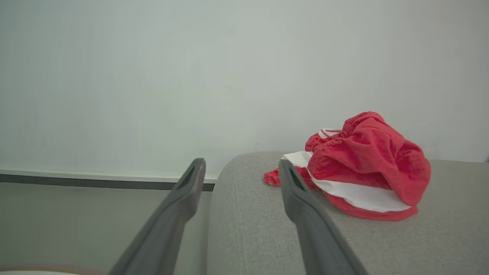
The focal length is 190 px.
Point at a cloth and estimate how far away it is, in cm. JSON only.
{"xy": [367, 167], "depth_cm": 22.4}
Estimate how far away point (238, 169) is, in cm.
40.3
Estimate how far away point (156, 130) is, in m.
0.648
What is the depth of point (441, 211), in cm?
28.5
